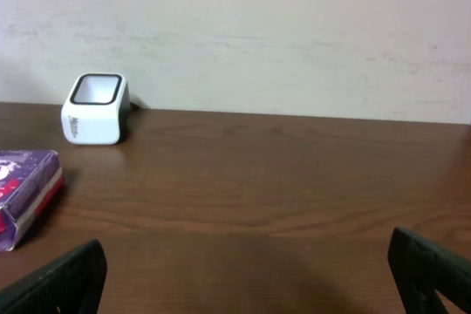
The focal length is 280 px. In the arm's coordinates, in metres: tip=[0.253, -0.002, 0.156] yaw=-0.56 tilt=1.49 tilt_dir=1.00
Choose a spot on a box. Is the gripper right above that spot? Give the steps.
Box: pixel (11, 178)
Where the gripper would land: below the picture
Error right in the picture ≈ -0.231 m
Error up in the picture ≈ 0.174 m
Picture right, in the arm's axes = (cos(yaw), sin(yaw)) = (cos(-0.56), sin(-0.56)) = (0.847, -0.531)
Picture up, in the arm's axes = (-sin(yaw), cos(yaw)) = (0.531, 0.847)
Move = error right × picture right + error up × picture up = -0.231 × (0.847, -0.531) + 0.174 × (0.531, 0.847) = (-0.103, 0.270) m
New position = tip + move = (0.253, -0.002) + (-0.103, 0.270) = (0.150, 0.268) m
Distance to move = √((-0.103)² + 0.270²) = 0.289 m
Lined up (within 0.02 m)? 0.289 ≥ 0.02, so no
